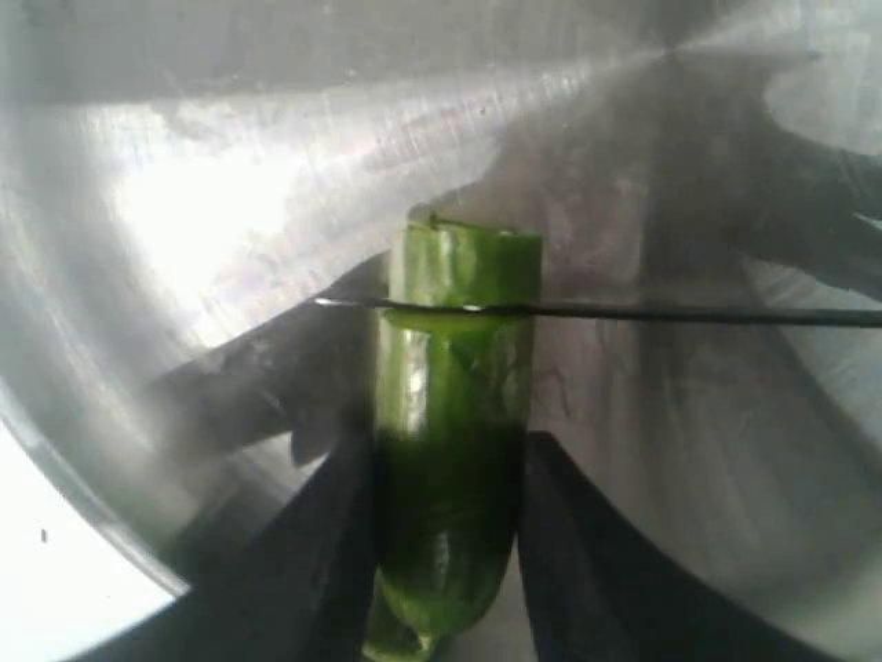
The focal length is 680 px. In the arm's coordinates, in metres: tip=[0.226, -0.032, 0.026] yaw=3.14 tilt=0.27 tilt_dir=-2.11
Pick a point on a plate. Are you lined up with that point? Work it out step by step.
Plate: pixel (195, 248)
Going straight down, the gripper lands at: (448, 481)
Error right in the image ≈ -0.042 m
Error up in the image ≈ 0.041 m
Image right, in the arm's axes = (cos(yaw), sin(yaw)) = (cos(3.14), sin(3.14)) = (-1.000, 0.002)
Image up, in the arm's axes = (-sin(yaw), cos(yaw)) = (-0.002, -1.000)
Move = error right × image right + error up × image up = -0.042 × (-1.000, 0.002) + 0.041 × (-0.002, -1.000) = (0.042, -0.041) m
Goal = tip + move = (0.226, -0.032) + (0.042, -0.041) = (0.268, -0.073) m
Distance to move = √(0.042² + (-0.041)²) = 0.059 m
Lined up (within 0.02 m)? 0.059 ≥ 0.02, so no
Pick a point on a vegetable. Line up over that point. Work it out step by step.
Vegetable: pixel (454, 457)
Going straight down, the gripper lands at: (448, 481)
Error right in the image ≈ -0.001 m
Error up in the image ≈ 0.011 m
Image right, in the arm's axes = (cos(yaw), sin(yaw)) = (cos(3.14), sin(3.14)) = (-1.000, 0.002)
Image up, in the arm's axes = (-sin(yaw), cos(yaw)) = (-0.002, -1.000)
Move = error right × image right + error up × image up = -0.001 × (-1.000, 0.002) + 0.011 × (-0.002, -1.000) = (0.001, -0.011) m
Goal = tip + move = (0.226, -0.032) + (0.001, -0.011) = (0.227, -0.043) m
Distance to move = √(0.001² + (-0.011)²) = 0.011 m
Lined up before moving (within 0.02 m)? 0.011 < 0.02, so yes
